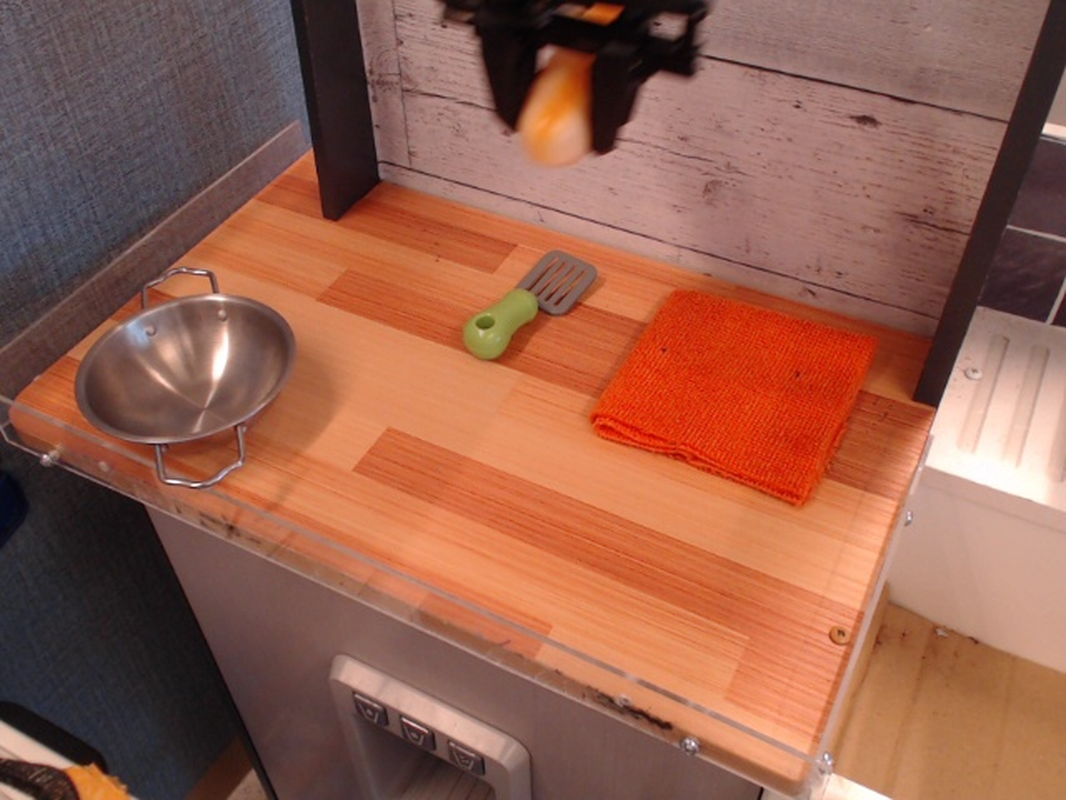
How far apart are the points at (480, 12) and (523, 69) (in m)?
0.034
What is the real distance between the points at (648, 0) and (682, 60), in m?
0.025
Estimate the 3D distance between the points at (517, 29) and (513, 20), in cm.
0.4
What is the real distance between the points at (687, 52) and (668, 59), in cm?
0.7
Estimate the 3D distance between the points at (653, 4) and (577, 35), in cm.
3.4
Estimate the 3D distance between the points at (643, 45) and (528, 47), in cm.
5.3
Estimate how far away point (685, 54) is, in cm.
36.9
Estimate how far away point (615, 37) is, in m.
0.368
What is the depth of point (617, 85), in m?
0.377
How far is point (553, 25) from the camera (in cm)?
37.9
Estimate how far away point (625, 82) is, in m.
0.374
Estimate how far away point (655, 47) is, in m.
0.371
